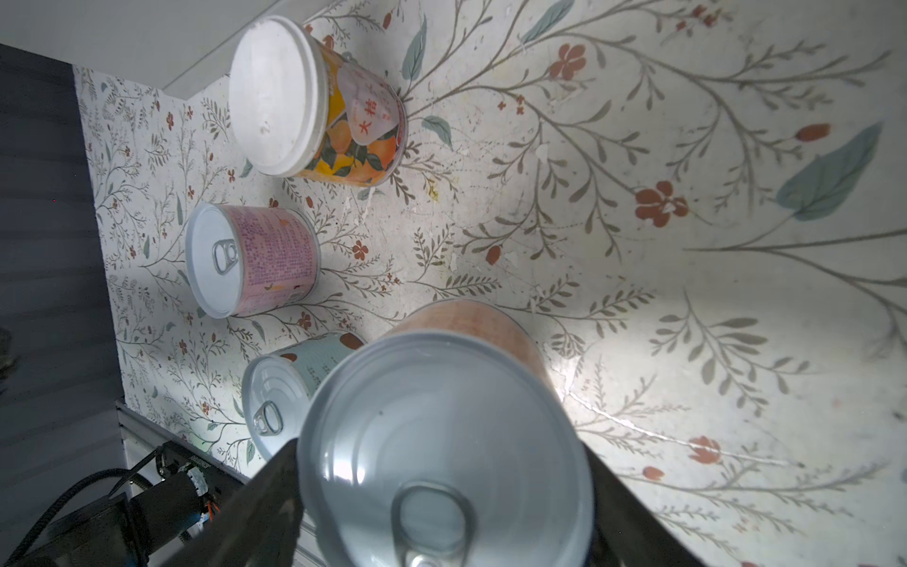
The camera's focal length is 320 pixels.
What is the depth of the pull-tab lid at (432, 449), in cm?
7.9
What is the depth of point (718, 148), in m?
0.128
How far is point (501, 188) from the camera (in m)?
0.175
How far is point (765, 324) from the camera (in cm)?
12.7
